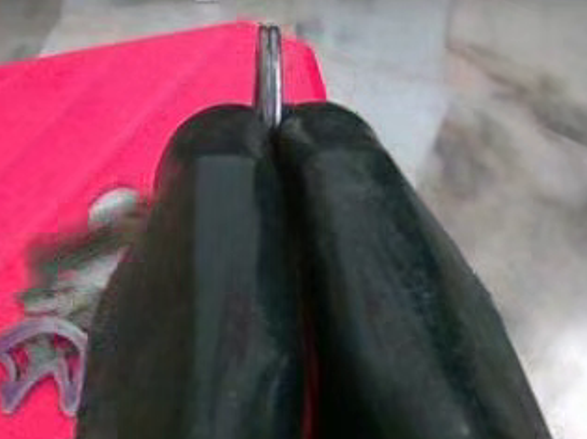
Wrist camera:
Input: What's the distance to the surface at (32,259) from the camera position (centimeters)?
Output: About 39.4 centimeters.
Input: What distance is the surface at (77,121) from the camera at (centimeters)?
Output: About 44.5 centimeters.
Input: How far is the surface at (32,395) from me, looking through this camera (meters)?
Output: About 0.353 meters.
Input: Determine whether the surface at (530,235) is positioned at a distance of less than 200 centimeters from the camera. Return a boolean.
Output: True
